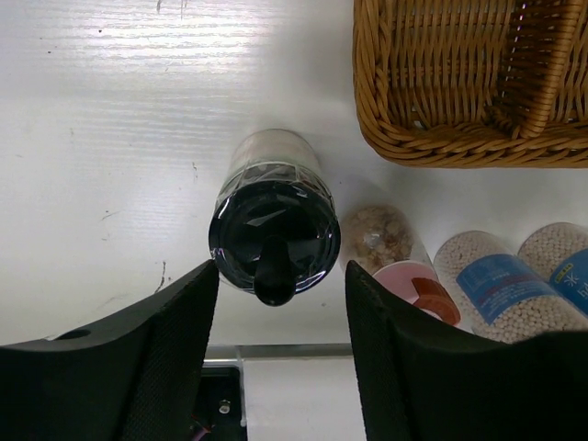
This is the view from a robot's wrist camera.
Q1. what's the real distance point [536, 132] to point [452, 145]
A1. 4.9 centimetres.

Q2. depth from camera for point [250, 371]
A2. 34.0 centimetres.

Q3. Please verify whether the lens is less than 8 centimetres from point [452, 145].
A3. No.

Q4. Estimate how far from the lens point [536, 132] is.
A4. 20.1 centimetres.

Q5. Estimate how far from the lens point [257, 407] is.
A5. 36.4 centimetres.

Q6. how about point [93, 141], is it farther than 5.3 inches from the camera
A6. Yes.

